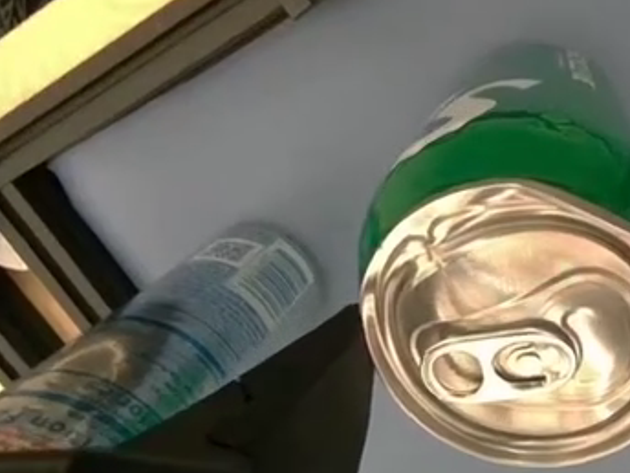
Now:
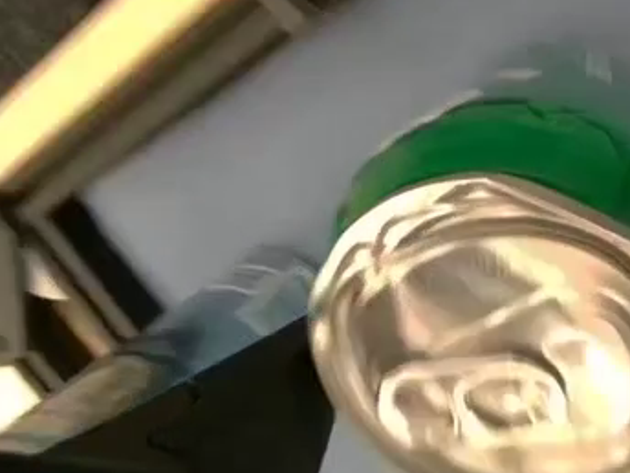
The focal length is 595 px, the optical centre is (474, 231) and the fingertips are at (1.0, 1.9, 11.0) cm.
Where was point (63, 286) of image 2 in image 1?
[25, 256]
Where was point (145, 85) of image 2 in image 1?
[135, 54]
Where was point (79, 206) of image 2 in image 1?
[50, 175]
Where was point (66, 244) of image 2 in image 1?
[32, 213]
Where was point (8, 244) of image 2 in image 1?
out of view
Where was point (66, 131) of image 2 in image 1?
[42, 98]
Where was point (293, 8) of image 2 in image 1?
out of view
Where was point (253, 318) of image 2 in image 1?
[239, 288]
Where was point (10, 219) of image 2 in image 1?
out of view
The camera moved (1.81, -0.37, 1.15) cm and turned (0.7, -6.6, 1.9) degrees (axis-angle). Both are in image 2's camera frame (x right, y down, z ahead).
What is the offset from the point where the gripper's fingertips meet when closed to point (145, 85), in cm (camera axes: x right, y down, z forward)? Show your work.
Same point in image 1: (135, 54)
Lens distortion: small
Corrected for the turn = (135, 54) rotated by (-0.7, 6.6, -1.9) degrees = (216, 81)
Disparity in x = 216 - 145 = 71 px
Pixels from centre = 216 - 474 = -258 px
Depth = (focal length * move right - pixels from centre * move ahead) / disparity = (595 * 1.81 - (-258) * 1.15) / 71 = (1076.95 - (-296.7)) / 71 = 1373.65 / 71 = 19.3 cm
Right of the camera = (x - centre x) * depth / focal length = (145 - 474) * 19.3 / 595 = -10.7 cm
Down from the camera = (y - centre y) * depth / focal length = (85 - 231) * 19.3 / 595 = -4.7 cm
From the fingertips = (right, down, depth) - fingertips = (-10.7, -4.7, 19.3) - (1.0, 1.9, 11.0) = (-11.7, -6.6, 8.3) cm
Would the fingertips close on that exact spot? no
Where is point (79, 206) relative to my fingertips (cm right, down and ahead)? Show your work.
Same point in image 1: (50, 175)
Lens distortion: small
Corrected for the turn = (50, 175) rotated by (-0.7, 6.6, -1.9) degrees = (145, 198)
Disparity in x = 145 - 79 = 66 px
Pixels from centre = 145 - 474 = -329 px
Depth = (focal length * move right - pixels from centre * move ahead) / disparity = (595 * 1.81 - (-329) * 1.15) / 66 = (1076.95 - (-378.35)) / 66 = 1455.3 / 66 = 22.1 cm
Right of the camera: about -14.9 cm
Down from the camera: about -1.0 cm
From the fingertips = (right, down, depth) - fingertips = (-14.9, -1.0, 22.1) - (1.0, 1.9, 11.0) = (-15.9, -2.9, 11.1) cm
Would the fingertips close on that exact spot? no
